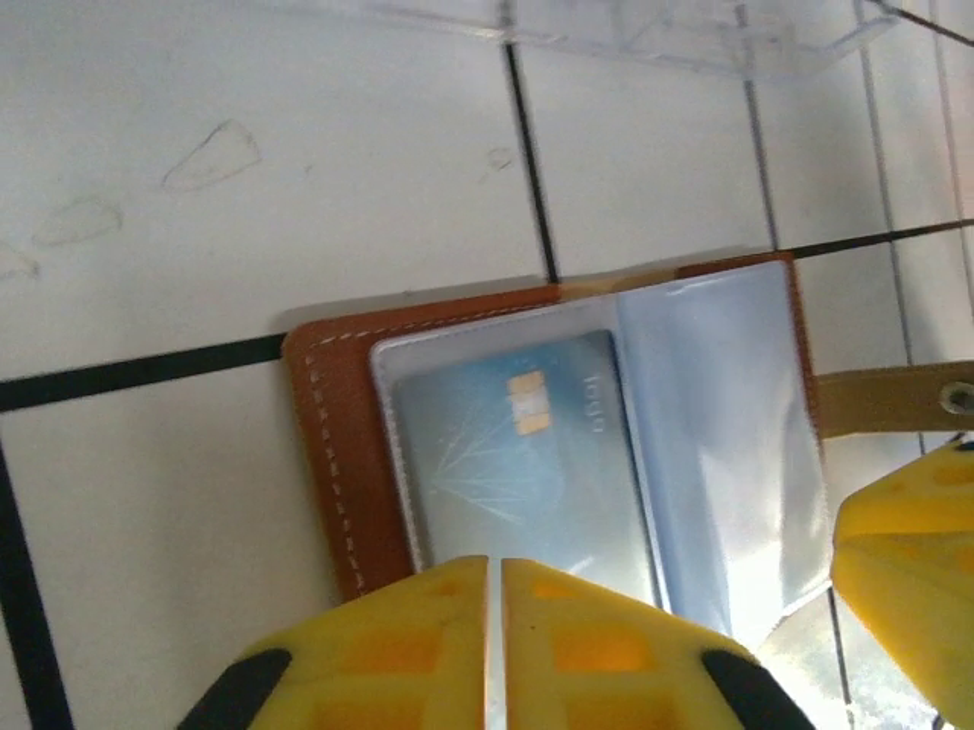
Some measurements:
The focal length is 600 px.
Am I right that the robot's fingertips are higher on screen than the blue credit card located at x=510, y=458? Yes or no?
No
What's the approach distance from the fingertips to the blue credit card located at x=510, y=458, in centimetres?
About 2 centimetres
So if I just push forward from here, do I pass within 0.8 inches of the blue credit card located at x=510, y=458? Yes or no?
Yes
